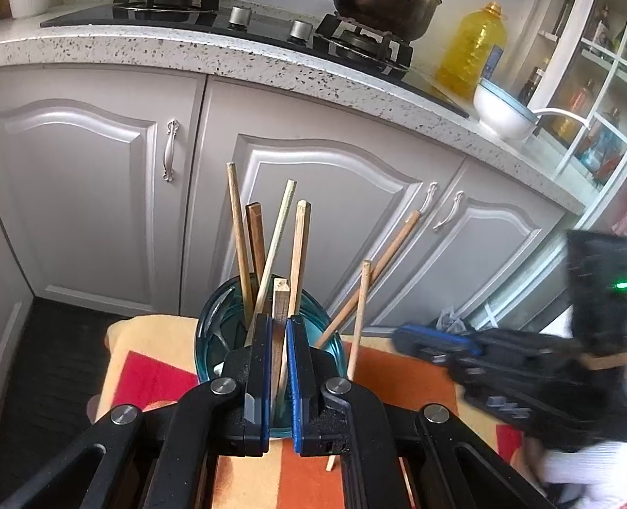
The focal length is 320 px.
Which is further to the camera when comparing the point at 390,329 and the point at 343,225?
the point at 390,329

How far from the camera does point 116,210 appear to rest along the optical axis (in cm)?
48.2

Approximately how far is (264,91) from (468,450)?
426 mm

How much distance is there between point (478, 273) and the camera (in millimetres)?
788

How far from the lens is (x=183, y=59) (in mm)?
307

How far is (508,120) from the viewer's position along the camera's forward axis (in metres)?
0.475

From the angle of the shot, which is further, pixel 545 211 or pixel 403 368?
pixel 545 211

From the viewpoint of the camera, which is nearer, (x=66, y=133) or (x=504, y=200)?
(x=66, y=133)

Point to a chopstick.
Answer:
[279, 325]

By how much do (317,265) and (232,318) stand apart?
435 mm

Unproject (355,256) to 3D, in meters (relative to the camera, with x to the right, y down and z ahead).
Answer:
(0.089, 0.004, 0.663)

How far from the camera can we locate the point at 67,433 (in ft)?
1.625

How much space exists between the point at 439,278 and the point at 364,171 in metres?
0.410

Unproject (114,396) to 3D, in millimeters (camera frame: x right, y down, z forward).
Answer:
(-196, 146, 252)

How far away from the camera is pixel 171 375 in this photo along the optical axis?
0.968 ft

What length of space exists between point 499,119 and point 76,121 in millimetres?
719

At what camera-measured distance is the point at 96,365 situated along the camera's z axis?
0.646 m

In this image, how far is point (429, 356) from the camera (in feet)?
0.588
